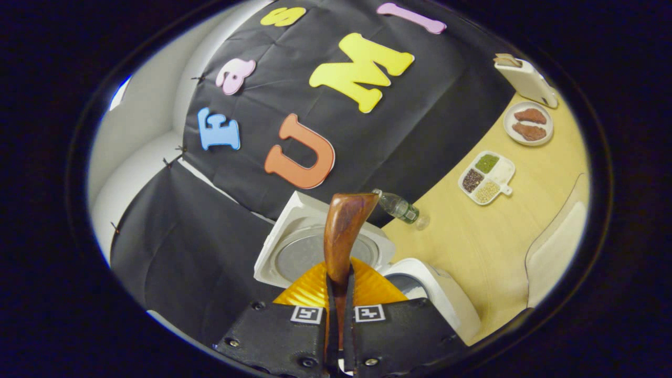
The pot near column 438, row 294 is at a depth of 157 mm.
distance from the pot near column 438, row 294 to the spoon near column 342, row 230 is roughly 198 mm
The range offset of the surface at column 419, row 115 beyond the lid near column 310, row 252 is 240 mm.
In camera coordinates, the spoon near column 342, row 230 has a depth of 97 mm.
